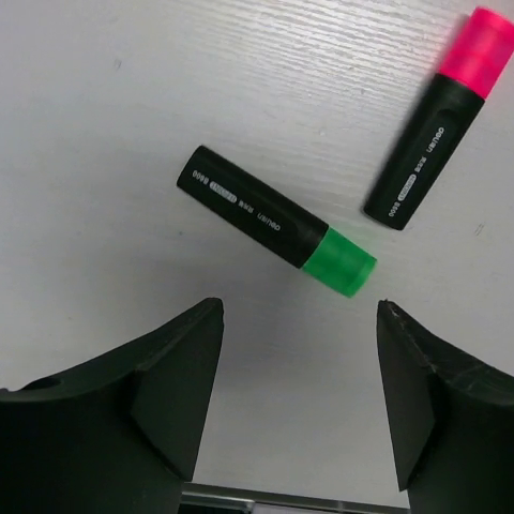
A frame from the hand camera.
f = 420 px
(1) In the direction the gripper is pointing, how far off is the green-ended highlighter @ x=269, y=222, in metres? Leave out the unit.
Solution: 0.061
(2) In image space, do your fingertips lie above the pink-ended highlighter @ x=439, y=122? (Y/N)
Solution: N.
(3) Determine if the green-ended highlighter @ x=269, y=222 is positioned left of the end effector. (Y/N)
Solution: Y.
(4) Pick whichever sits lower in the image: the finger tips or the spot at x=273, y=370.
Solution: The spot at x=273, y=370.
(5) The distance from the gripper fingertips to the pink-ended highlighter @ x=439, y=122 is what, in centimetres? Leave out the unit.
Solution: 11.3
